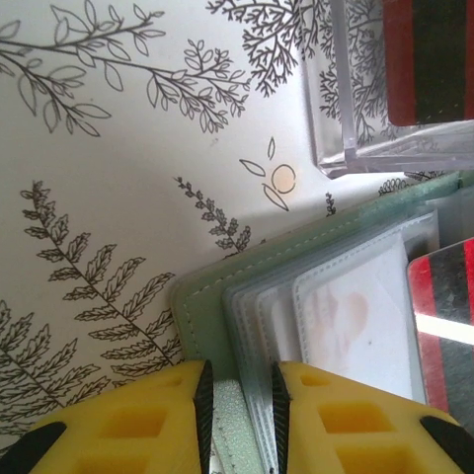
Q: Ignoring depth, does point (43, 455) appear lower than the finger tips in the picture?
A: yes
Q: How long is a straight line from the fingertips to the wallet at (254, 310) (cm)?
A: 1.9cm
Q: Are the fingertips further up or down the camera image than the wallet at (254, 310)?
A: down
